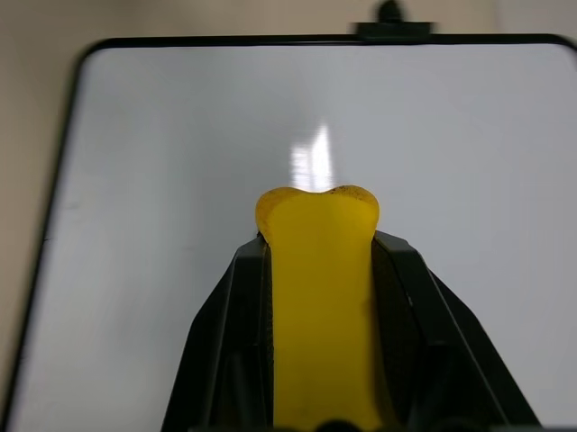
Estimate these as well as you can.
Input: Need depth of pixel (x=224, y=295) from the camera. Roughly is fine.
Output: 7 cm
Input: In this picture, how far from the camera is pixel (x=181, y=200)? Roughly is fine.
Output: 12 cm
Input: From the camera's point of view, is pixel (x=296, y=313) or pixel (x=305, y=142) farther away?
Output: pixel (x=305, y=142)
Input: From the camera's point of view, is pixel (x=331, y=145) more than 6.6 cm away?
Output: yes
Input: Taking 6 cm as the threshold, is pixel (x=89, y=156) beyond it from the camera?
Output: yes
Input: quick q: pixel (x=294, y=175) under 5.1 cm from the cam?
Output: no
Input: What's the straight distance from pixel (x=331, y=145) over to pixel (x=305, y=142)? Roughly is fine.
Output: 1 cm
